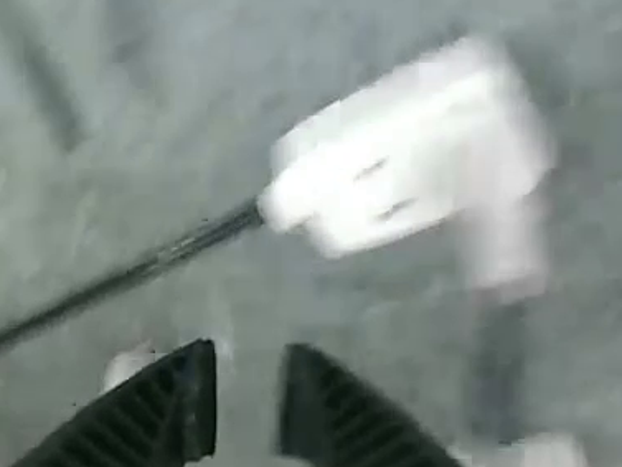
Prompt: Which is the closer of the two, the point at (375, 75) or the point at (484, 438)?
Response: That's the point at (375, 75).

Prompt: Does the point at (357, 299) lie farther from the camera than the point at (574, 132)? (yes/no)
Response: Yes.

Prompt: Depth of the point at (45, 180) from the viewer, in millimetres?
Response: Roughly 191mm.

